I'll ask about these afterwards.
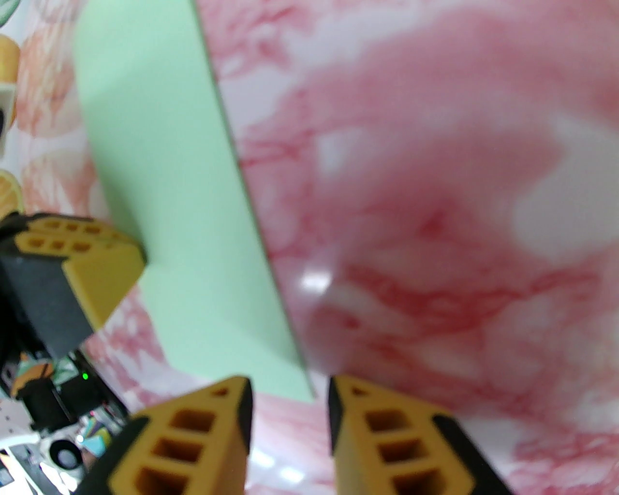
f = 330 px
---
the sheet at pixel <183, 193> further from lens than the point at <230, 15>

yes

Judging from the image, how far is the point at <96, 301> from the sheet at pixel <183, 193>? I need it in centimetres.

around 6.0 cm

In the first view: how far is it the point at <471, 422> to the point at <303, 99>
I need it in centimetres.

around 10.0 cm

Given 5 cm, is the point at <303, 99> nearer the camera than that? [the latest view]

no

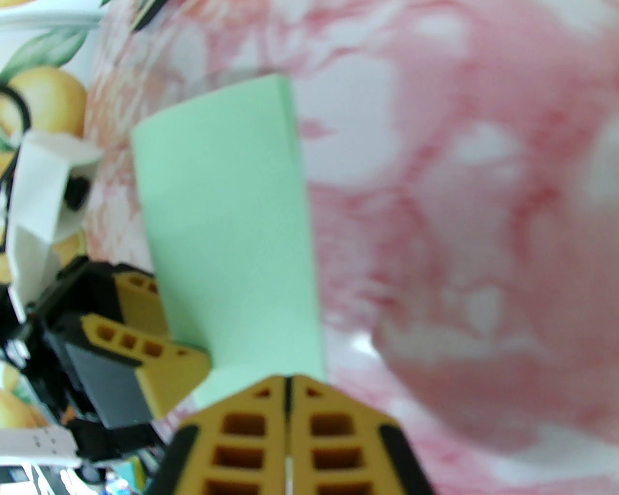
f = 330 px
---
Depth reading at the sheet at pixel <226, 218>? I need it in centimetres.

around 12.9 cm

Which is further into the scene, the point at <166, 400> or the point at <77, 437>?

the point at <77, 437>

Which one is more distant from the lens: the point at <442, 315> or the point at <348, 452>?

the point at <442, 315>

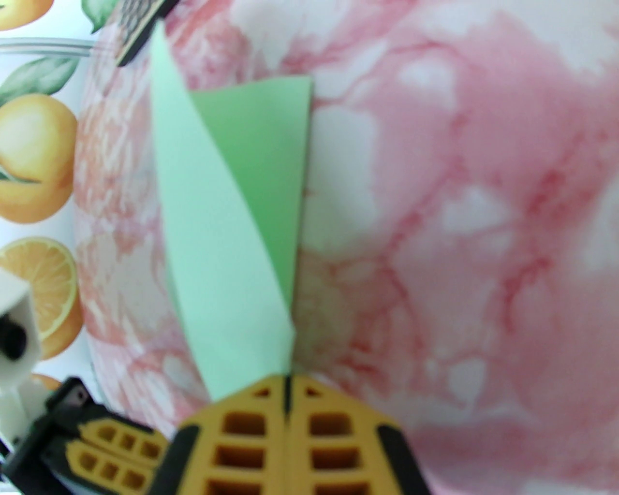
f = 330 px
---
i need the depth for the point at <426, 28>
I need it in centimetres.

around 6.6 cm

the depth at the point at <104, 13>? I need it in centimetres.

around 40.2 cm

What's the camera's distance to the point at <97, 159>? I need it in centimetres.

around 32.0 cm

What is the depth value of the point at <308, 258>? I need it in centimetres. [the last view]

around 10.2 cm

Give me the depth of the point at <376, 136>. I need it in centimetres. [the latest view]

around 8.1 cm

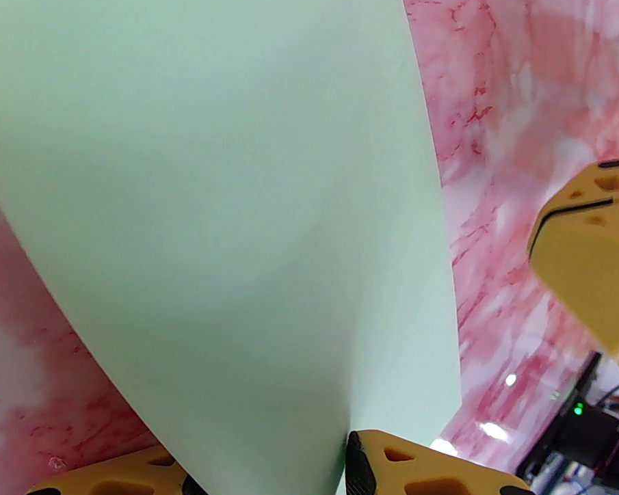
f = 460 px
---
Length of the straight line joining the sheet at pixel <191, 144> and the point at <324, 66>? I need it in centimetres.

around 2.9 cm

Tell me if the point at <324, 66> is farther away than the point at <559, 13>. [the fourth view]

no

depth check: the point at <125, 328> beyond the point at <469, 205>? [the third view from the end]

yes

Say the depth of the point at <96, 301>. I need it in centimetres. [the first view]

around 11.2 cm

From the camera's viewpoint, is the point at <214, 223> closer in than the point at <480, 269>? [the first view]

no

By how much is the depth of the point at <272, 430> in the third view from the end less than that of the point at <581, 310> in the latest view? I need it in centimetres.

3.9 cm

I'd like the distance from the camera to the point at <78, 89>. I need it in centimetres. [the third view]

around 51.9 cm

